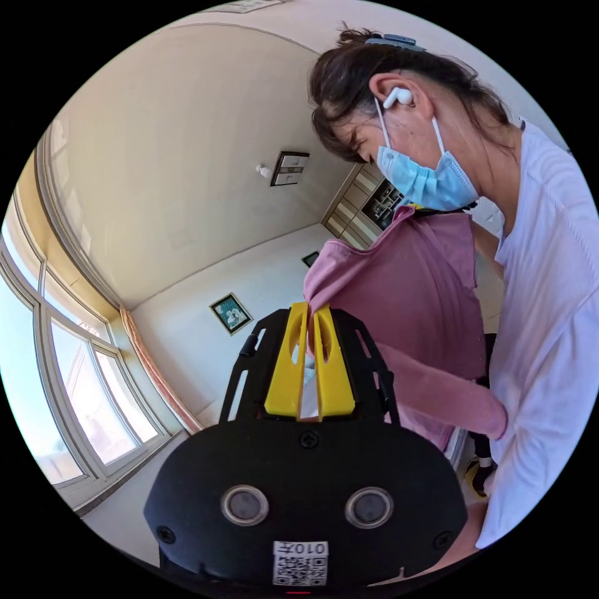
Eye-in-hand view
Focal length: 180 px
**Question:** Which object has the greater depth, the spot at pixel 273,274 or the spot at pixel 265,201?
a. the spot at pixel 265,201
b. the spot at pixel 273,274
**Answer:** b. the spot at pixel 273,274

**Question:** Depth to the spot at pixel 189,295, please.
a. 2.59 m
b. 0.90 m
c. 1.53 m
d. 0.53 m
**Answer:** a. 2.59 m

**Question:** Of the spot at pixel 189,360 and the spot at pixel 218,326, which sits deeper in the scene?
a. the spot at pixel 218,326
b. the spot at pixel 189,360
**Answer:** a. the spot at pixel 218,326

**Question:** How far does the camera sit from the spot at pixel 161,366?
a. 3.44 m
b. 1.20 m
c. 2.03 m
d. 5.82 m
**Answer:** c. 2.03 m

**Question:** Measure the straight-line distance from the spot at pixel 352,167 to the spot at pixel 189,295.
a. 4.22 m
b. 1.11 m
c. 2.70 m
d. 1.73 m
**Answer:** a. 4.22 m

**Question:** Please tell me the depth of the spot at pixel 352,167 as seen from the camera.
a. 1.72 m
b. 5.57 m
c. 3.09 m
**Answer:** c. 3.09 m

